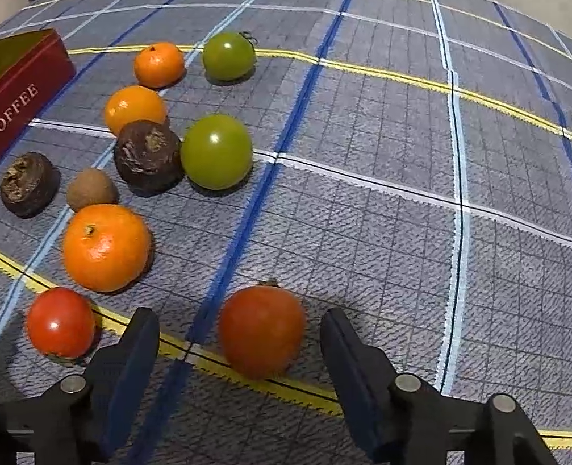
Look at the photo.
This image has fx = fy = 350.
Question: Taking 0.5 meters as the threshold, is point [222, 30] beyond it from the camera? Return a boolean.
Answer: False

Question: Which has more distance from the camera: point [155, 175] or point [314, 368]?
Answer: Point [155, 175] is the more distant one.

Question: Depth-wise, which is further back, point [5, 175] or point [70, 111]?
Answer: Probably point [70, 111].

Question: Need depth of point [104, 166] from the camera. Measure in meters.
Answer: About 0.186 meters from the camera.

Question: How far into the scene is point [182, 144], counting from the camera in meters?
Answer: About 0.159 meters.

